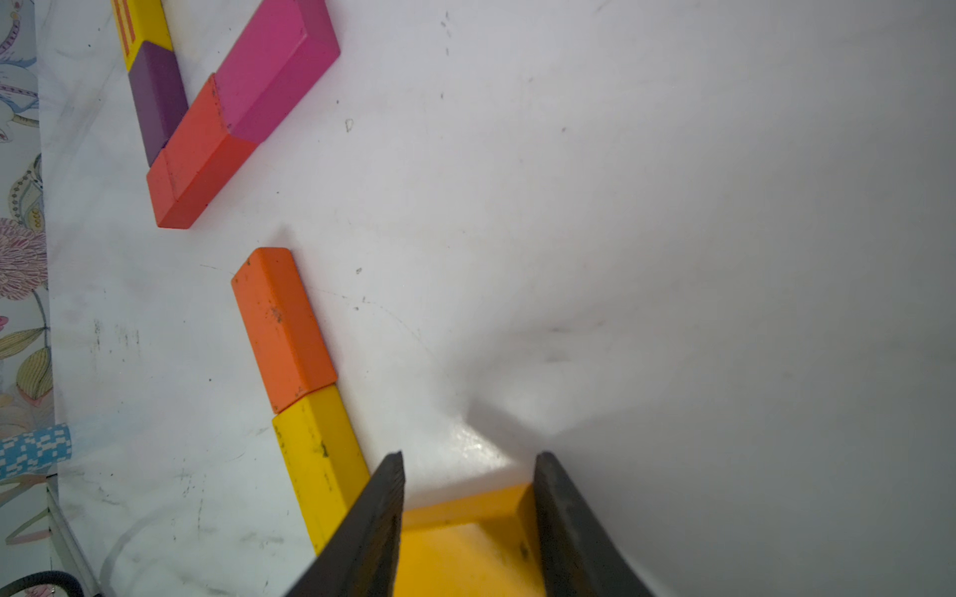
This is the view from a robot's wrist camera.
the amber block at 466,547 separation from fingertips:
0.7 in
